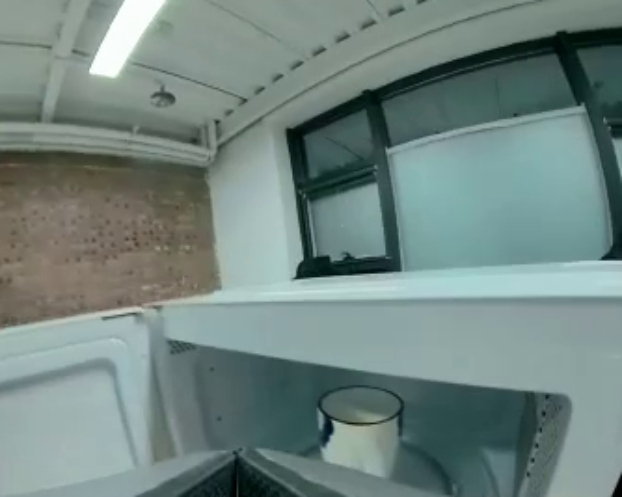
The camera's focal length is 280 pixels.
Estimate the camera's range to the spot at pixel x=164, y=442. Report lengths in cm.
20
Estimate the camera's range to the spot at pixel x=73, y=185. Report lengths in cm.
221
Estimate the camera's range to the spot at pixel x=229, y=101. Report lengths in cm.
295
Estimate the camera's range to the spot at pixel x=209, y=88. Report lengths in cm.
264
